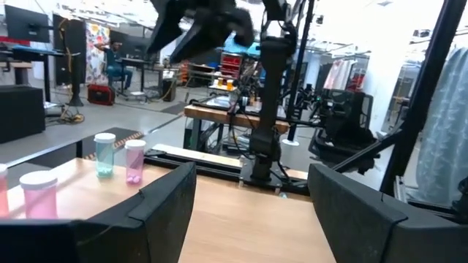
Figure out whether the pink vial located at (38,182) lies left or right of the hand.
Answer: Left.
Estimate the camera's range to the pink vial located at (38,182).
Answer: Approximately 8.2 in.
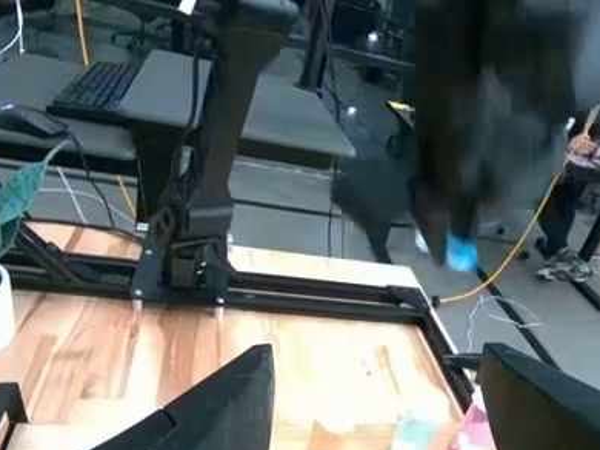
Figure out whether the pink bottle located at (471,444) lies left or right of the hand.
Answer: Right.
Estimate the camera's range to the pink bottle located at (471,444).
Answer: Approximately 14.6 in.
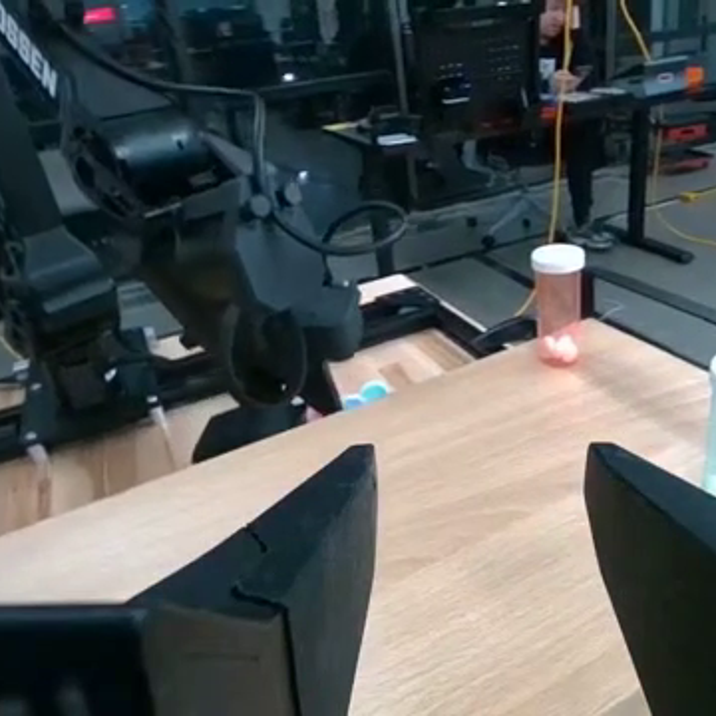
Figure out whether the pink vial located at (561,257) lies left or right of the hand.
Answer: Right.
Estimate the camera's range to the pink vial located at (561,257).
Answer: Approximately 13.0 in.
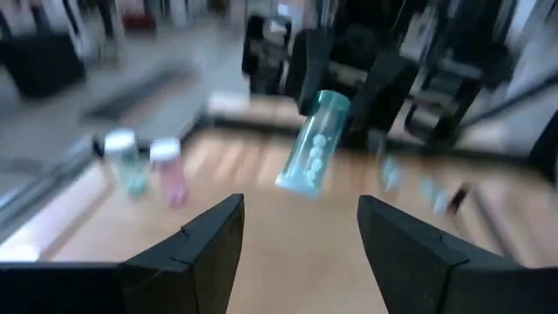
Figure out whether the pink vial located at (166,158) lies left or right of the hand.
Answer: Left.
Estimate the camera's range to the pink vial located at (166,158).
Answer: Approximately 9.8 in.
